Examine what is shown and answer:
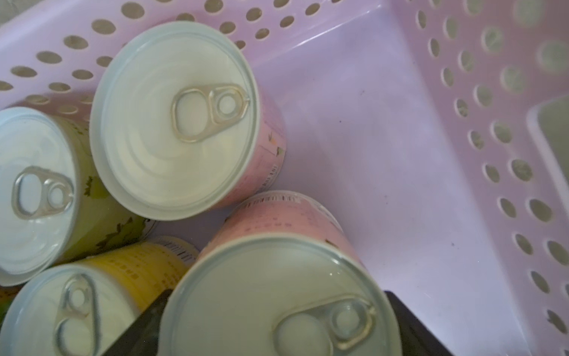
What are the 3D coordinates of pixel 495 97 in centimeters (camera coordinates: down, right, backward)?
(-3.0, 8.1, -10.0)

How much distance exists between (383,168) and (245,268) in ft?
0.331

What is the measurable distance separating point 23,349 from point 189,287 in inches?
3.85

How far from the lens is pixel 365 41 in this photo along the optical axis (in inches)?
5.74

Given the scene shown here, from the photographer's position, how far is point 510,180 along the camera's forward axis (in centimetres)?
10.9

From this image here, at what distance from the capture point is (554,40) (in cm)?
7.2

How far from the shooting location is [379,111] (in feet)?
0.473

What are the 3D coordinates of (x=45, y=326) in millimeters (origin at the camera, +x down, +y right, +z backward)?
(59, -101, -104)

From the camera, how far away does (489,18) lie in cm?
8.8

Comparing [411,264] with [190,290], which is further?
[411,264]

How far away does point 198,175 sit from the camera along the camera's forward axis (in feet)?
0.319

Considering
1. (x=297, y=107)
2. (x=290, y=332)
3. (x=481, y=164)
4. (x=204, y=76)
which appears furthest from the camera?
(x=297, y=107)

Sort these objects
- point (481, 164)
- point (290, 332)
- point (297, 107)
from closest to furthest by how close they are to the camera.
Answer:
point (290, 332) < point (481, 164) < point (297, 107)

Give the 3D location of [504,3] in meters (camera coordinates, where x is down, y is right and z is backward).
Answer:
(-0.053, 0.071, -0.081)

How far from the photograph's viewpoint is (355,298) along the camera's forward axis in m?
0.072

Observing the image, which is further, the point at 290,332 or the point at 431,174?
the point at 431,174

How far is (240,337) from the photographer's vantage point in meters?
0.072

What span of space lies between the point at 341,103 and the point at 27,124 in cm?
15.8

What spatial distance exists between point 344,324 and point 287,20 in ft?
0.434

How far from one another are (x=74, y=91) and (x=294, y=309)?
14.7cm

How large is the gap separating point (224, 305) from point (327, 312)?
2.9 centimetres

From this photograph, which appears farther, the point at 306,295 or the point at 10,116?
the point at 10,116

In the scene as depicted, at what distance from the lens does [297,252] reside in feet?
0.242
